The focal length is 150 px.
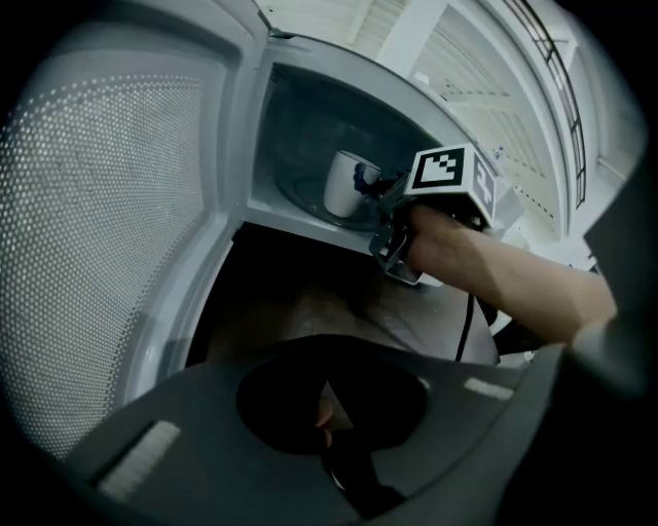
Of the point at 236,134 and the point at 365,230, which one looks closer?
the point at 236,134

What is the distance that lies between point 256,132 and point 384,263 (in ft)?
0.70

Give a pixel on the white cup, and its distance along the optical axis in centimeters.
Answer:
(345, 183), 21.4 centimeters

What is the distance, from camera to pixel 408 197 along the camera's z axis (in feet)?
0.51

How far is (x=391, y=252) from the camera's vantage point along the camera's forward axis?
18.6 centimetres

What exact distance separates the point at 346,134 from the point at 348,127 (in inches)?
0.59

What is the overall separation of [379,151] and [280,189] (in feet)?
0.92

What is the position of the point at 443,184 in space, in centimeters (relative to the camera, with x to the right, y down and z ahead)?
(10.5, -7.1, 11.2)

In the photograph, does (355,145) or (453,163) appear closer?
(453,163)

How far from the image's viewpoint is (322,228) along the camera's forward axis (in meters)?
0.23

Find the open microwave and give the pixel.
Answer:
[308,113]

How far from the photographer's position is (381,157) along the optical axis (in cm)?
34.3

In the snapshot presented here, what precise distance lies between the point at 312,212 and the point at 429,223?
16.7 centimetres

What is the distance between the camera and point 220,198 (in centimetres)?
13.8

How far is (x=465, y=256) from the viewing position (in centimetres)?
11.3

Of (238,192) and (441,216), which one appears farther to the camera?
(238,192)

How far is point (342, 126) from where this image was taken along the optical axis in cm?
29.5

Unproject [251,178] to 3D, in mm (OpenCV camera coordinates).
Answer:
(-98, -110, 175)

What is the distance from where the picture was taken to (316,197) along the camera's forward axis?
0.28m
